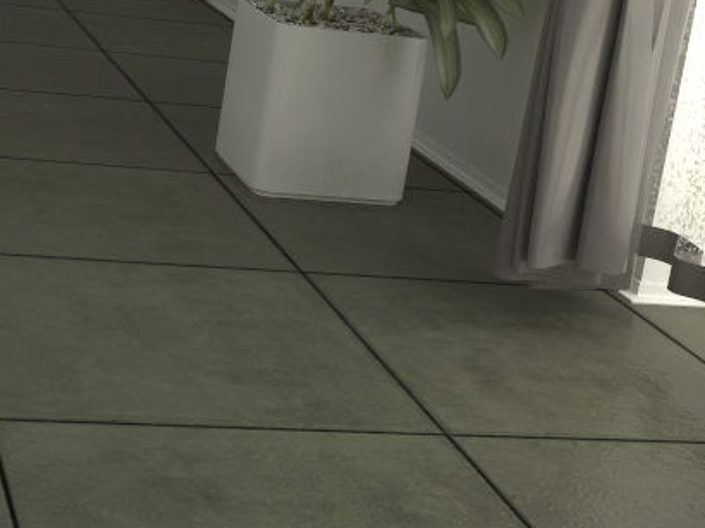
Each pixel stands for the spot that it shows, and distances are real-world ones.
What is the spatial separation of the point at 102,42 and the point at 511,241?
83.2 inches

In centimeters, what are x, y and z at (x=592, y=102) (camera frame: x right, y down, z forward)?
(38, -26, 249)

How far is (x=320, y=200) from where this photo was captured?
3.12 meters

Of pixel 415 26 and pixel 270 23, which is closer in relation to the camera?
pixel 270 23

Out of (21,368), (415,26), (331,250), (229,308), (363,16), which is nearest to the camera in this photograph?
(21,368)

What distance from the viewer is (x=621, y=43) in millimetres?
2455

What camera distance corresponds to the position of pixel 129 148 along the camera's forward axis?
3.25 meters

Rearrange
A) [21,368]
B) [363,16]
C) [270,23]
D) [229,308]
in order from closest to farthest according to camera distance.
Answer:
[21,368] → [229,308] → [270,23] → [363,16]

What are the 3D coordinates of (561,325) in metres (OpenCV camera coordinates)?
(0.34, 0.10, 2.64)

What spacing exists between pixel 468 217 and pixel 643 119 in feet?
2.40

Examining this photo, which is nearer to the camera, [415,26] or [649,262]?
[649,262]

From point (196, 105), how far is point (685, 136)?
4.70 ft

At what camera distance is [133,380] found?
82.2 inches

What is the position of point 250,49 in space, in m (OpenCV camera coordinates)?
(-0.21, -0.44, 3.12)

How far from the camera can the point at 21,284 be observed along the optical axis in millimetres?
2351

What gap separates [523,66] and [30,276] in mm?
1324

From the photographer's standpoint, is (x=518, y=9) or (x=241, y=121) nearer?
(x=518, y=9)

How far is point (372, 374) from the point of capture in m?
2.28

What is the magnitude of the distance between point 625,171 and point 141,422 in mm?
957

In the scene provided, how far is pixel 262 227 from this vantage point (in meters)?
2.87

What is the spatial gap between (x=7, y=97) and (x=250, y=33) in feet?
2.33

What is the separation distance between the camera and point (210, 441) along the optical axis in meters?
1.96

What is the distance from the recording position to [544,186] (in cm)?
249
